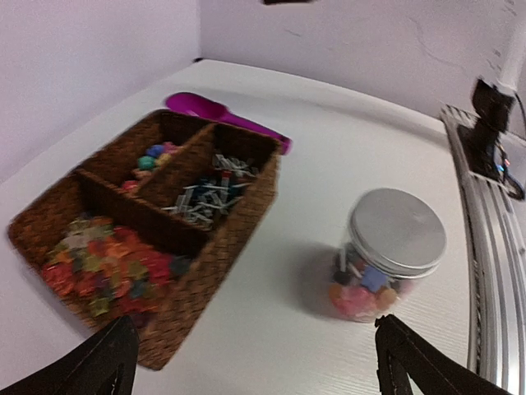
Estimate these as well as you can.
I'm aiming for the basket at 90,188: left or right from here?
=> Left
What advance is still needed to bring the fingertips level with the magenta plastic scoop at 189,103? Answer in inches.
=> Approximately 16.3 inches
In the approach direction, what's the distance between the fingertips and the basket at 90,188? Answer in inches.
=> Approximately 7.4 inches
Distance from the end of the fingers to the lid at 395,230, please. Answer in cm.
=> Approximately 15.0 centimeters
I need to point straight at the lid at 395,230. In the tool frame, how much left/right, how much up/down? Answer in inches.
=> Right by 4.2 inches / down by 0.8 inches
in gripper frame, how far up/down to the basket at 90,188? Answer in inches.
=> Down by 1.0 inches
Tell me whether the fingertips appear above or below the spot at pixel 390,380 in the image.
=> Above
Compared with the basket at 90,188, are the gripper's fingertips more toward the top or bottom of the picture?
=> Bottom
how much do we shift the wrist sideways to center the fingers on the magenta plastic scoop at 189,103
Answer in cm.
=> Left by 11.3 centimeters
